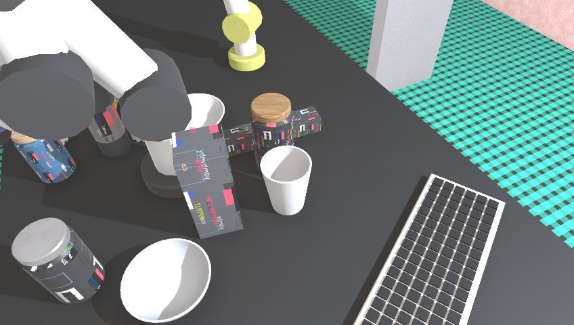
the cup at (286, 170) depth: 66.1 centimeters
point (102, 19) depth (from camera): 48.4 centimeters
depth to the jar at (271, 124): 61.7 centimeters
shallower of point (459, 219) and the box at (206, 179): the box at (206, 179)
